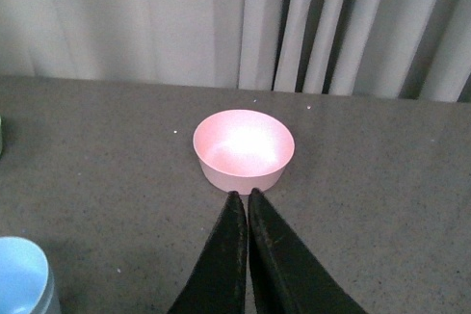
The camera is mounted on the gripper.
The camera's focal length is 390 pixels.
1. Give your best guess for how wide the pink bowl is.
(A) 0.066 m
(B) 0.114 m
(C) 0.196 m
(B)
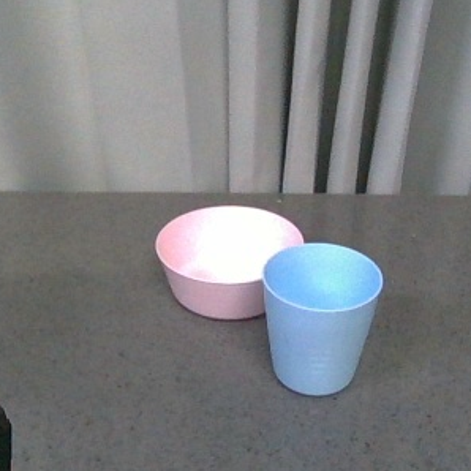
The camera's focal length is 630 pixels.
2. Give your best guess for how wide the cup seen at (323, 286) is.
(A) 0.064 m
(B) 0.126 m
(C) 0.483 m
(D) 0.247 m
(A)
